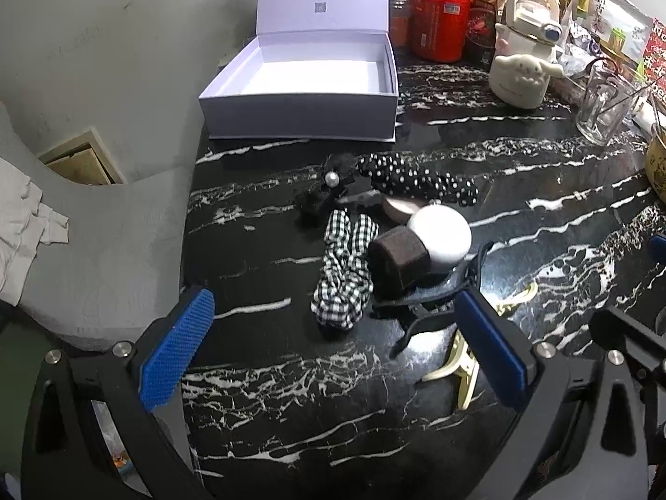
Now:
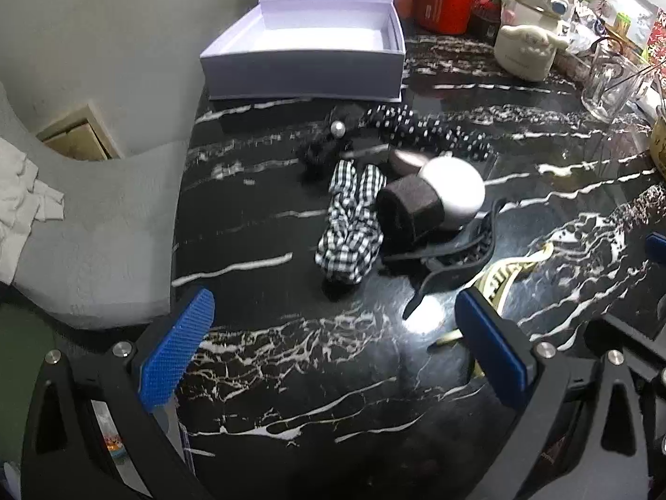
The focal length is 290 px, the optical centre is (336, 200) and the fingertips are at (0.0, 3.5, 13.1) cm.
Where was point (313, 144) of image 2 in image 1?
[309, 194]
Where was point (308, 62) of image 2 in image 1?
[304, 106]
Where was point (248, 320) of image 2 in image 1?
[251, 358]
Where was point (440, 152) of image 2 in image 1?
[429, 200]
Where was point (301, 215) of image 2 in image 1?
[298, 262]
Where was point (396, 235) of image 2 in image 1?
[386, 280]
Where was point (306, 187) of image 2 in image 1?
[303, 232]
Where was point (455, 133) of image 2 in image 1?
[445, 181]
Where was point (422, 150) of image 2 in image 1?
[412, 198]
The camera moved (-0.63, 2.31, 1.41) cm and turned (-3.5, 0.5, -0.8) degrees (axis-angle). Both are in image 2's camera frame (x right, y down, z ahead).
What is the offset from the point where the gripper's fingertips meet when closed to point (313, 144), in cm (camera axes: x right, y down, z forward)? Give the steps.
In image 1: (309, 194)
Lens distortion: small
Corrected for the turn = (309, 194) rotated by (3.5, -0.5, 0.8) degrees = (307, 176)
Parallax in y = 176 − 144 = 32 px
Pixels from centre = 176 − 200 = -24 px
Depth = (focal length × move down − pixels from centre × move ahead) / parallax = (290 × 2.31 − (-24) × 1.41) / 32 = (669.9 − (-33.84)) / 32 = 703.74 / 32 = 22.0 cm
Right of the camera = (x − centre x) × depth / focal length = (313 − 336) × 22.0 / 290 = -1.7 cm
Down from the camera = (y − centre y) × depth / focal length = (144 − 200) × 22.0 / 290 = -4.2 cm
From the fingertips = (right, down, depth) − fingertips = (-1.7, -4.2, 22.0) − (0.0, 3.5, 13.1) = (-1.7, -7.7, 8.9) cm
Would the fingertips close on that exact spot? no
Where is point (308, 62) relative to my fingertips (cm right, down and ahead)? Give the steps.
In image 1: (304, 106)
Lens distortion: too large to triangulate
Depth by eye ≈ 26.9 cm
Right of the camera ≈ -2.8 cm
Down from the camera ≈ -14.0 cm
From the fingertips = (right, down, depth) − fingertips = (-2.8, -14.0, 26.9) − (0.0, 3.5, 13.1) = (-2.8, -17.5, 13.8) cm
Would the fingertips close on that exact spot? no
